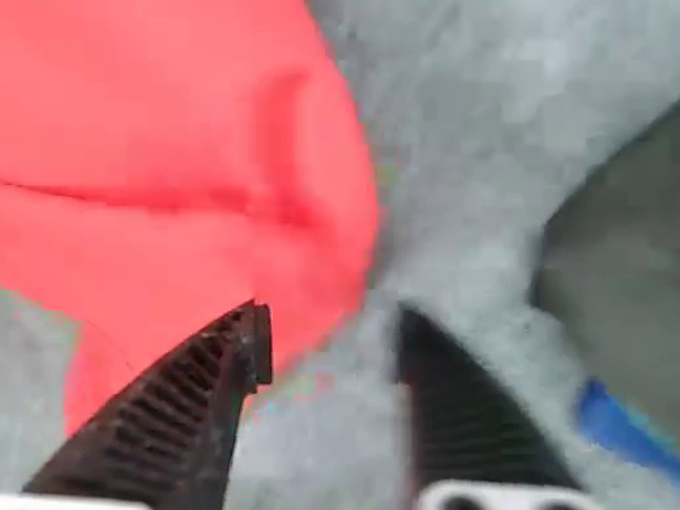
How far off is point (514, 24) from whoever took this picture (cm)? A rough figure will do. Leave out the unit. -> 17
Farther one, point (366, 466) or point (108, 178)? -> point (366, 466)
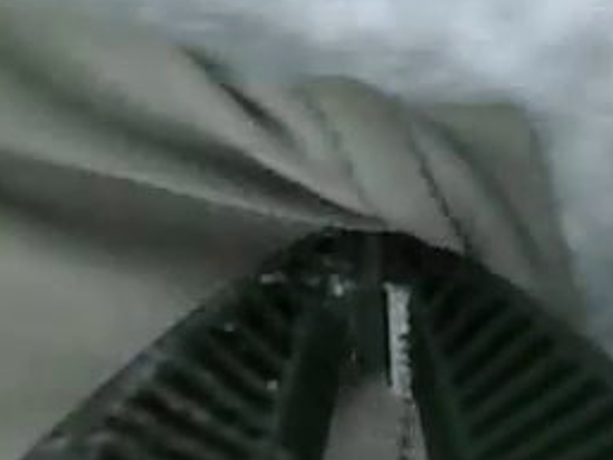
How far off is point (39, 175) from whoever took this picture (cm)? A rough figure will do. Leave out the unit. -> 13
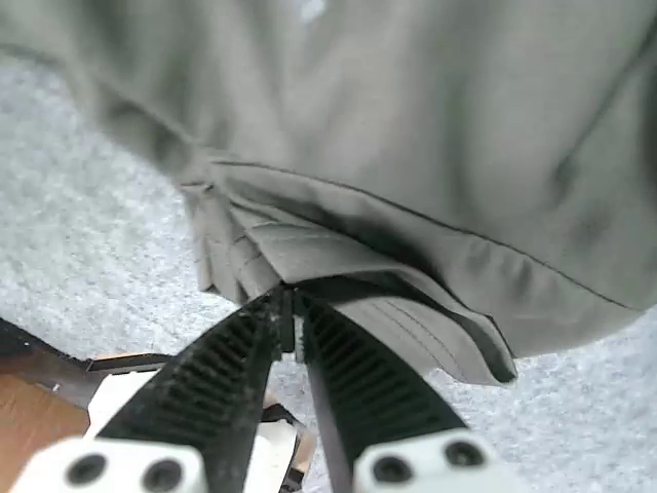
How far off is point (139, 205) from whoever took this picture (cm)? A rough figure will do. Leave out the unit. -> 16
